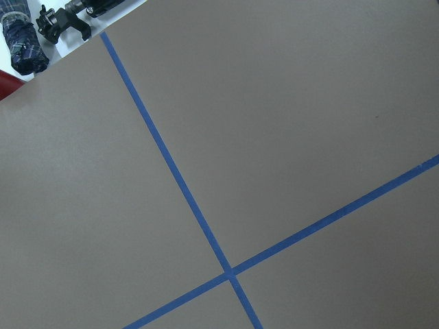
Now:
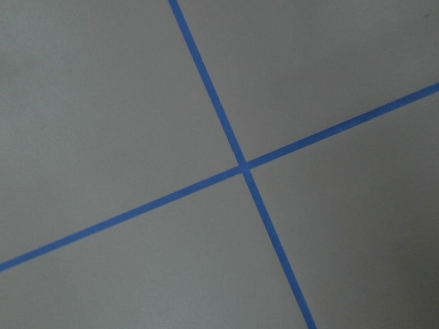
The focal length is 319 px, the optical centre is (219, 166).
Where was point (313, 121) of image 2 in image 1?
[288, 224]
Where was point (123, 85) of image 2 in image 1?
[117, 208]
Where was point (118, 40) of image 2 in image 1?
[111, 171]
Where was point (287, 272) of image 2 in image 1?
out of view
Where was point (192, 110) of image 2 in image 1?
[178, 224]
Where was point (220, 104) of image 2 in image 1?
[202, 217]
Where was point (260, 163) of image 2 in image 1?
[245, 269]
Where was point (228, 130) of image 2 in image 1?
[212, 240]
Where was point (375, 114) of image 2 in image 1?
[345, 212]
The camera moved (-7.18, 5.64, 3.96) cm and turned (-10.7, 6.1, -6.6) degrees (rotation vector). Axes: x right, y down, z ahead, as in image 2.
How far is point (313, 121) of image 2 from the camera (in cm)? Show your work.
Same point in image 1: (288, 224)
Lens distortion: small
Without the rotation = (288, 224) rotated by (10.7, -6.1, 6.6) degrees = (249, 169)
Disparity in x = 249 − 313 = -64 px
Pixels from centre = 249 − 219 = 30 px
Depth = (focal length × move right − pixels from centre × move ahead) ÷ disparity = (319 × (-7.18) − 30 × 3.96) ÷ (-64) = (-2290.42 − 118.8) ÷ (-64) = -2409.22 ÷ (-64) = 37.6 cm
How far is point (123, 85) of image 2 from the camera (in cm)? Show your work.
Same point in image 1: (117, 208)
Lens distortion: small
Without the rotation = (117, 208) rotated by (10.7, -6.1, 6.6) degrees = (78, 134)
Disparity in y = 134 − 85 = 49 px
Pixels from centre = 134 − 166 = -32 px
Depth = (focal length × move down − pixels from centre × move ahead) ÷ disparity = (319 × 5.64 − (-32) × 3.96) ÷ 49 = (1799.16 − (-126.72)) ÷ 49 = 1925.88 ÷ 49 = 39.3 cm
